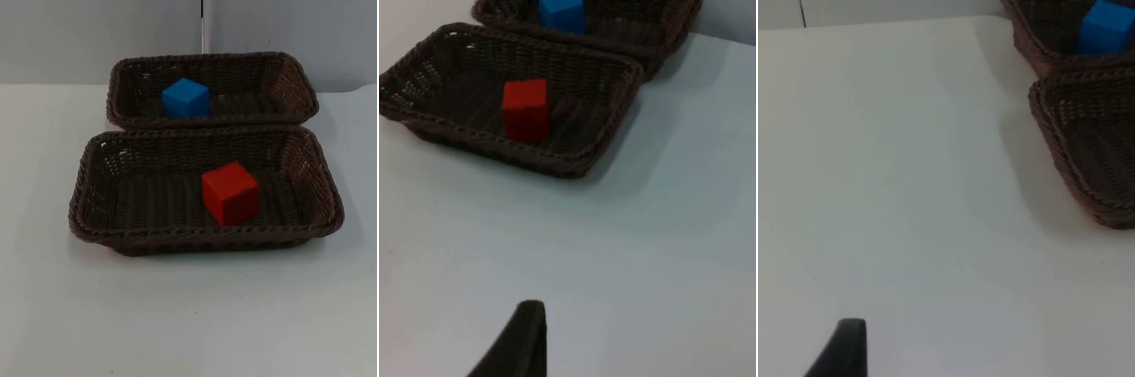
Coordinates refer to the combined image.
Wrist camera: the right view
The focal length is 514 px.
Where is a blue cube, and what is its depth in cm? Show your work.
Location: (1110, 24)
Edge pixels: (1080, 23), (1129, 38)
Apparent span = sqrt((1129 - 1080)**2 + (38 - 23)**2) = 51 px
Actual span ~ 5.6 cm
Distance = focal length * actual span / apparent span = 514 * 5.6 / 51 = 56.4 cm
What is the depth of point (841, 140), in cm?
59.4
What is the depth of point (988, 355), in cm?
41.7
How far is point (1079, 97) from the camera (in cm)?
55.3
